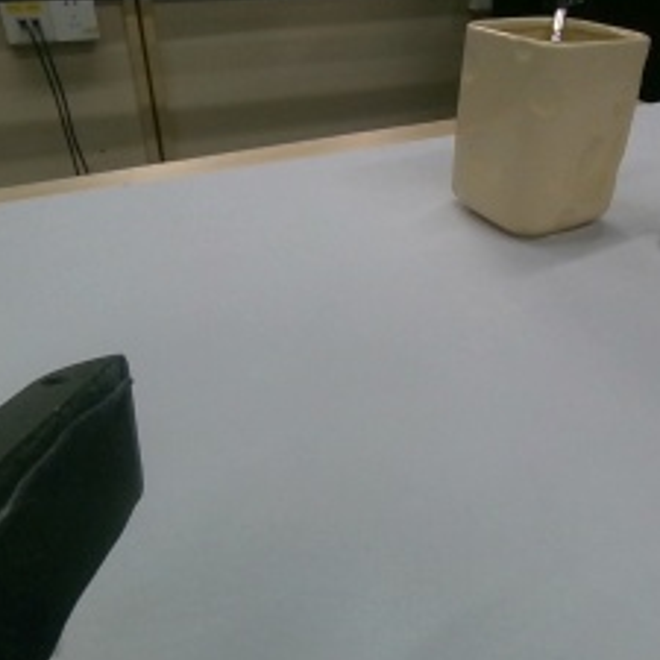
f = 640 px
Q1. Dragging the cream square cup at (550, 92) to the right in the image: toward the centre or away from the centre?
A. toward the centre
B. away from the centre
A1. B. away from the centre

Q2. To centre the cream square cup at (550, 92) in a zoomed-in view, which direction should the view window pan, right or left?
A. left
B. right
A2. B. right

